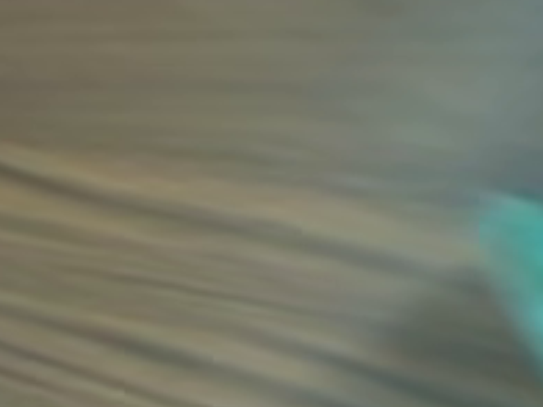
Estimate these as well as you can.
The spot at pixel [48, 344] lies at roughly 20.6 cm from the camera.
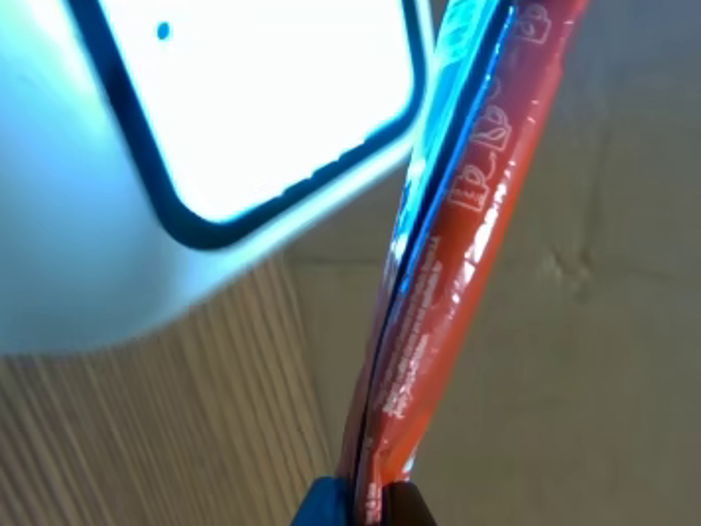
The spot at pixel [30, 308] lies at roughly 11.5 cm from the camera.
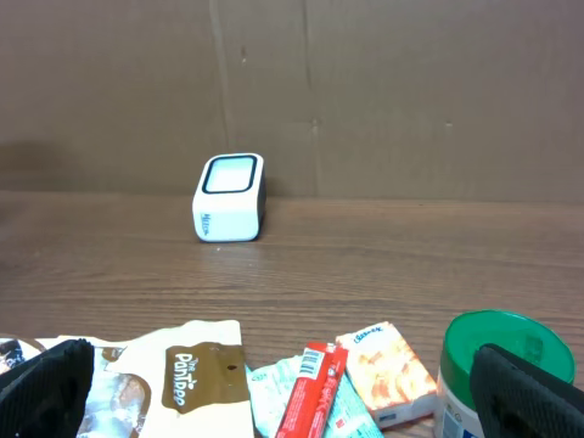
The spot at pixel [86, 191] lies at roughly 80.7 cm from the camera.
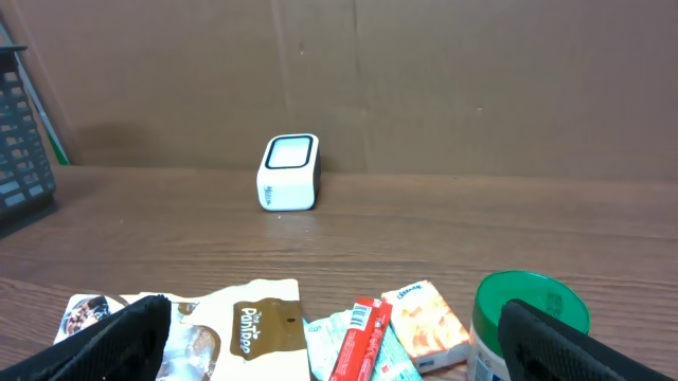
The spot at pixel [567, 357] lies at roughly 6.7 cm from the camera.
